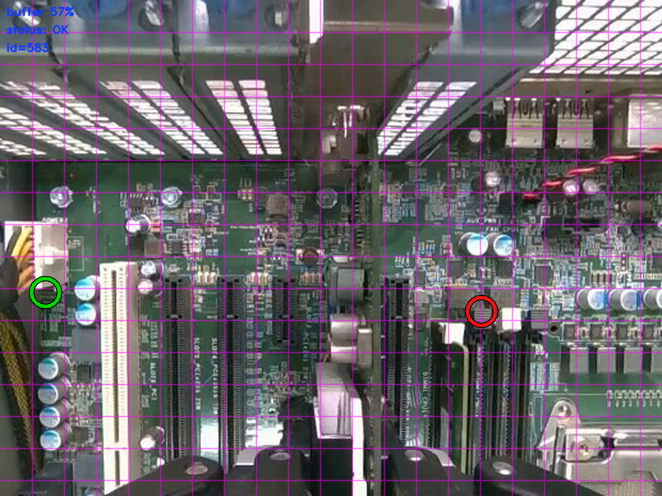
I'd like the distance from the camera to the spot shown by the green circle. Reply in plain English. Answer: The range from the camera to the spot shown by the green circle is 18.6 cm.
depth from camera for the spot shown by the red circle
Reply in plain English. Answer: The z-distance from the camera to the spot shown by the red circle is 17.8 cm.
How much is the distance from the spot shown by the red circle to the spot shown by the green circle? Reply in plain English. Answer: The estimated distance from the spot shown by the green circle to the spot shown by the red circle is 16.2 cm.
